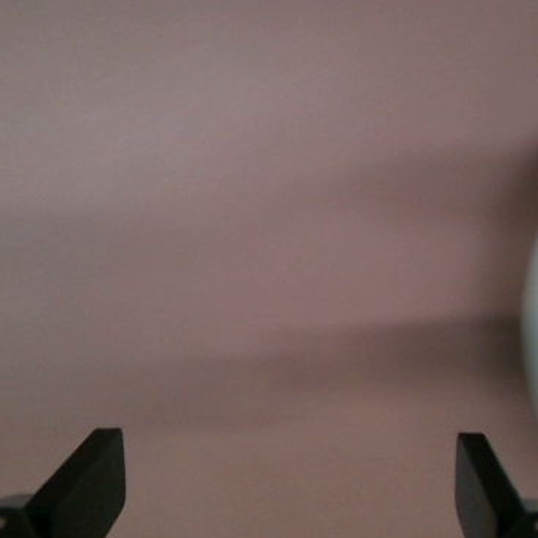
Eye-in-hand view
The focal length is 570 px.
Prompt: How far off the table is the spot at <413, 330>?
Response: It's 0 mm up.

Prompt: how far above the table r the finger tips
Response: The drop is 94 mm.

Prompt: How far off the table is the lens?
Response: The camera is at 243 mm.

